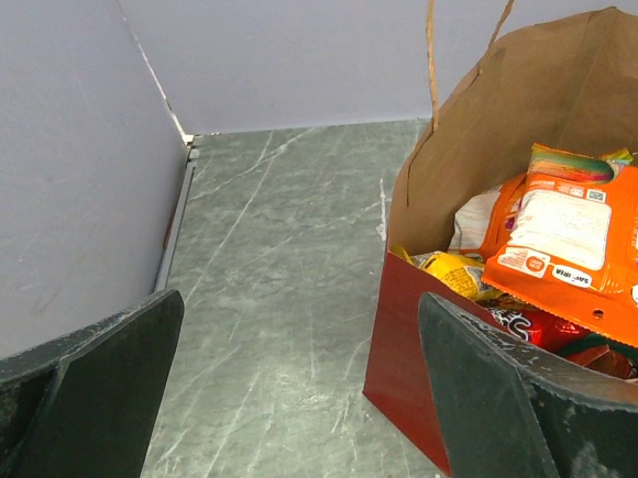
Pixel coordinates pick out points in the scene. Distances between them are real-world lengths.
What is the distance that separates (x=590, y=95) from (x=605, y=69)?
3.0 centimetres

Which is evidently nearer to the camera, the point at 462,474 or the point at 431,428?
the point at 462,474

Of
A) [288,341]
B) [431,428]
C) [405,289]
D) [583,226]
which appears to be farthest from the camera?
[288,341]

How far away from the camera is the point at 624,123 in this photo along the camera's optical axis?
1.250 ft

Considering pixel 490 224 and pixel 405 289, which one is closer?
pixel 405 289

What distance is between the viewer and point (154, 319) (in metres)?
0.124

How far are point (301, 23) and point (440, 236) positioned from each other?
0.353 m

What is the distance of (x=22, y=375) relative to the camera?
7.2 centimetres

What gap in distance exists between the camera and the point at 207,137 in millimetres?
700

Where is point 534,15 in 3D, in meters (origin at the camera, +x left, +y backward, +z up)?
(-0.273, -0.551, 0.284)

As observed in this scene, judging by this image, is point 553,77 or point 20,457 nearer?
point 20,457

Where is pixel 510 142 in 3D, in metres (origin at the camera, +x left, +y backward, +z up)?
(-0.185, -0.418, 0.093)

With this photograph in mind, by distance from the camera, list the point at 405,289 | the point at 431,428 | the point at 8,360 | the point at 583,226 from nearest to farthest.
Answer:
1. the point at 8,360
2. the point at 405,289
3. the point at 583,226
4. the point at 431,428

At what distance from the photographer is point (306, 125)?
0.691 meters

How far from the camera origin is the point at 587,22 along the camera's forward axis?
0.338 m

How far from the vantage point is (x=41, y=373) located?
7.6 centimetres

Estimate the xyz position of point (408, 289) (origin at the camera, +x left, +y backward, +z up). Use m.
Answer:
(-0.051, -0.243, -0.029)

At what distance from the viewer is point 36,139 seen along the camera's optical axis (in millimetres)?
388

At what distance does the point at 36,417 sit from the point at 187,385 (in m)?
0.427

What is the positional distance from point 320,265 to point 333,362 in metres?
0.125

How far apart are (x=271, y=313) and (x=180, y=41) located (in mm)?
388

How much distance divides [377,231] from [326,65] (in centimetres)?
25.2

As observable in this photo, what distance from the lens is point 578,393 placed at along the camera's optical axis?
0.061 metres
